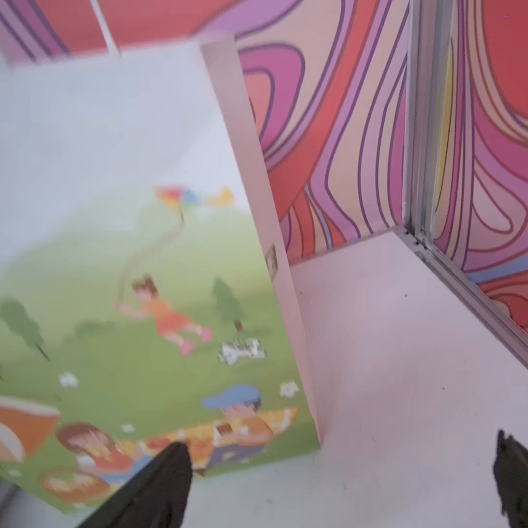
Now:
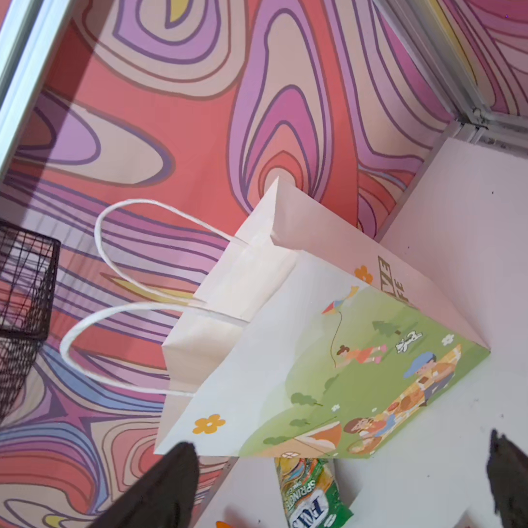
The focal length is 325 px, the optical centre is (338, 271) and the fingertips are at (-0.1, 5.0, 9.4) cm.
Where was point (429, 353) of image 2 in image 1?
[256, 390]
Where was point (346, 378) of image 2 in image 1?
[120, 340]
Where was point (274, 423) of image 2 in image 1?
out of view
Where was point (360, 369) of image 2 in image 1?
[150, 343]
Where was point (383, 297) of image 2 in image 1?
[253, 247]
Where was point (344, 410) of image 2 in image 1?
[79, 395]
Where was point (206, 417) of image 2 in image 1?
out of view
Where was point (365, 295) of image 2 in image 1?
[233, 222]
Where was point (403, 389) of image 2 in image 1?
[189, 425]
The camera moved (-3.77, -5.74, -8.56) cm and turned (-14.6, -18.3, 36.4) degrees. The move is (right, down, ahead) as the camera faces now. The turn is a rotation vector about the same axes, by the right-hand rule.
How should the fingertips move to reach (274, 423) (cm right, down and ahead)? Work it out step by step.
Same point in image 1: out of view, so can't triangulate
Depth: about 29.7 cm
Right of the camera: about -5.8 cm
Down from the camera: about 13.0 cm
From the fingertips = (right, down, depth) - fingertips = (-5.8, 13.0, 29.7) - (-0.1, 5.0, 9.4) = (-5.7, 8.0, 20.3) cm
If I closed now, would that point be between the fingertips? no
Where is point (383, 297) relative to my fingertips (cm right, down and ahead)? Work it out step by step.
Same point in image 1: (253, 247)
Lens distortion: small
Without the rotation = (253, 247) rotated by (14.6, 18.3, -36.4) degrees = (328, 192)
Shift in y = 192 - 297 = -105 px
Pixels from centre = 192 - 271 = -79 px
Depth = (focal length * move down - pixels from centre * move ahead) / shift = (325 * (-5.74) - (-79) * (-8.56)) / (-105) = (-1865.5 - 676.24) / (-105) = -2541.74 / (-105) = 24.2 cm
Right of the camera: about 3.3 cm
Down from the camera: about 1.8 cm
From the fingertips = (right, down, depth) - fingertips = (3.3, 1.8, 24.2) - (-0.1, 5.0, 9.4) = (3.4, -3.2, 14.8) cm
If I closed now, would that point be between the fingertips? no
